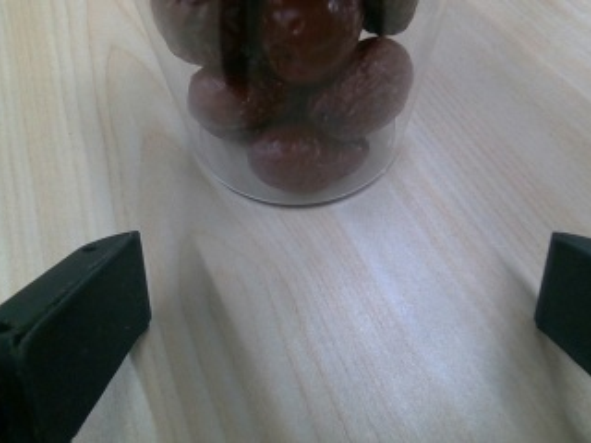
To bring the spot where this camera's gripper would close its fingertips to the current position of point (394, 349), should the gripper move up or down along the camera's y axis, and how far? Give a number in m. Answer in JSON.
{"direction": "down", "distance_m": 0.023}

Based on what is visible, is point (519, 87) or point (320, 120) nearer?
point (320, 120)

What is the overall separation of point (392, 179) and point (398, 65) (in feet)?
0.14

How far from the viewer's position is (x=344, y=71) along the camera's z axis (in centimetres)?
7.4

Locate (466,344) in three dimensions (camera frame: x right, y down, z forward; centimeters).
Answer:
(4.0, 2.9, 9.2)

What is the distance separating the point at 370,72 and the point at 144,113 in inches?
3.14

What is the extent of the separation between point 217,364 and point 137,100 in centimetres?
8.7

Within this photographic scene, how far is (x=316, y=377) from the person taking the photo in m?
0.09

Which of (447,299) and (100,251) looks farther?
(447,299)

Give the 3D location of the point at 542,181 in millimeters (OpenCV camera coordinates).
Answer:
(70, -11, 112)

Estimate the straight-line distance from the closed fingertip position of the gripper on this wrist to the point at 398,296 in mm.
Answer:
23

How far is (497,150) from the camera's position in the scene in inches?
4.60

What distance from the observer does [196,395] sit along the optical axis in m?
0.09

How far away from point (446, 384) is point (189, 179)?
0.08 metres

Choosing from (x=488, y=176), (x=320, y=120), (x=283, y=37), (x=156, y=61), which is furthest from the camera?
(x=156, y=61)

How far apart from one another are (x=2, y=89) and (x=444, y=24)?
0.15m

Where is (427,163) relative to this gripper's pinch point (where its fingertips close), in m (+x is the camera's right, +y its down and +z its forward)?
(0.027, -0.023, 0.003)

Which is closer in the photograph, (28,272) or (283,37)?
(283,37)

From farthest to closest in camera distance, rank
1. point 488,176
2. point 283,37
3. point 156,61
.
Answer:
1. point 156,61
2. point 488,176
3. point 283,37

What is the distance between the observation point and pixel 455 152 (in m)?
0.12

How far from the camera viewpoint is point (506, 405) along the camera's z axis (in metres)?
0.09

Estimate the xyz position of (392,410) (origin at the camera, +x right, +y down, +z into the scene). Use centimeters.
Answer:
(2.1, 4.1, 8.6)

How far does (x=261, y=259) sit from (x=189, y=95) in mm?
43

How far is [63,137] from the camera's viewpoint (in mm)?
122

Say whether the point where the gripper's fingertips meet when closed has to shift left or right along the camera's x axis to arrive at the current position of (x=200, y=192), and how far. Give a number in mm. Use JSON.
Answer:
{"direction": "left", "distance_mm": 38}

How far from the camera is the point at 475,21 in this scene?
0.14 meters

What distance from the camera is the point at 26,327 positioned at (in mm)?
54
